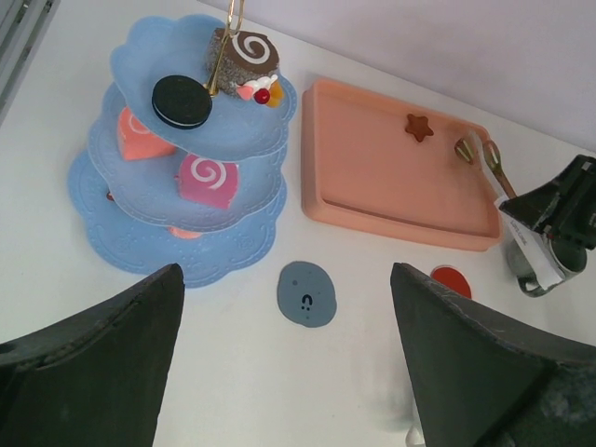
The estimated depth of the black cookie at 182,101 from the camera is 31cm.
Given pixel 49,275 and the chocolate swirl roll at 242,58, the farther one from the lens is pixel 49,275.
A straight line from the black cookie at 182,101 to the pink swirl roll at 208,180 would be 9cm long.
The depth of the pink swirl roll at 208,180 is 38cm.
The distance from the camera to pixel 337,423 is 49cm.
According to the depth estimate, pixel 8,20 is 55cm from the camera.
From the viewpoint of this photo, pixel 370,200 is 60cm away.
